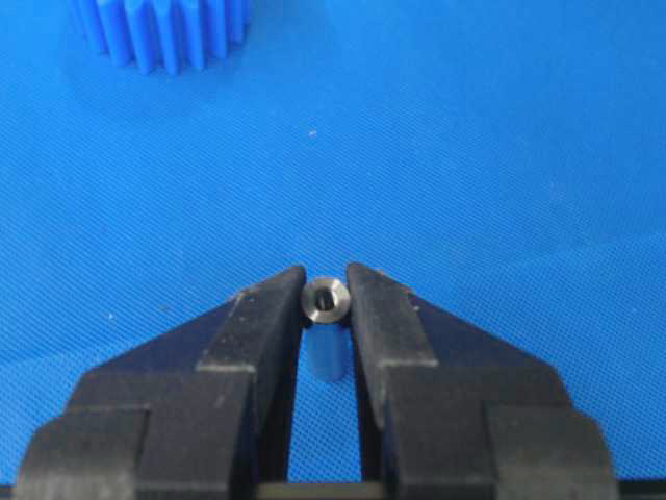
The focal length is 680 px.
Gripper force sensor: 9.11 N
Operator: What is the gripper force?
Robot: 9.11 N
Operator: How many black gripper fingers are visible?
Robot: There are two black gripper fingers.
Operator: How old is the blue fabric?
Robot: Can't tell from the photo.
Operator: Can you tell me which is farther away, the shaft @ (326,299) or the surface at (609,114)?
Robot: The surface at (609,114).
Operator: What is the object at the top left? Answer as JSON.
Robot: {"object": "blue toothed gear"}
